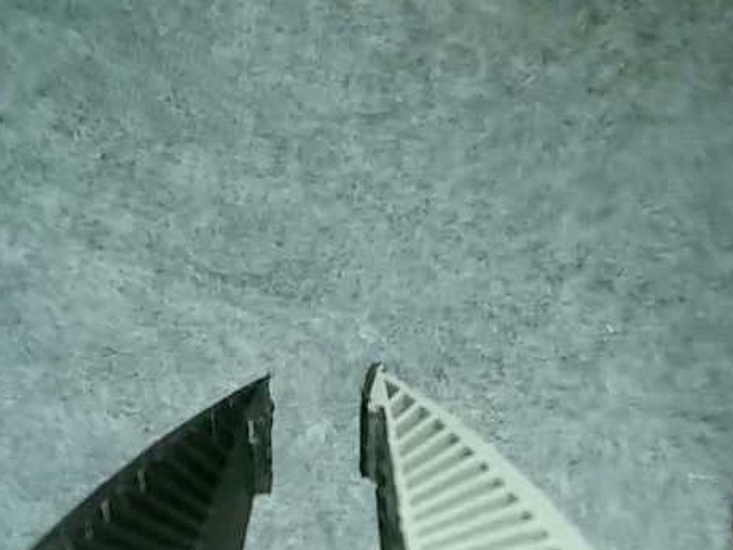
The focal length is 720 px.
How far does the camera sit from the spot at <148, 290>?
8 in

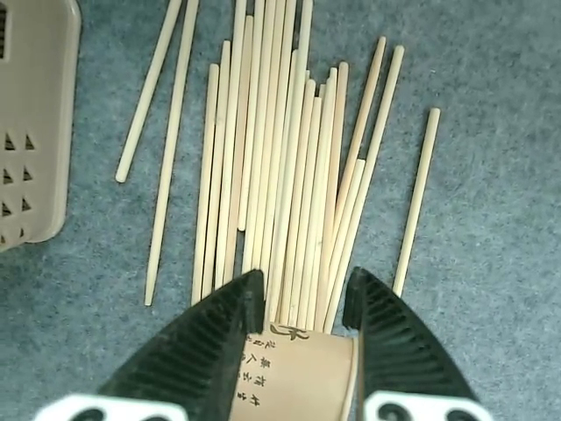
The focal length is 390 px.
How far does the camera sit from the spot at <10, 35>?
7 in

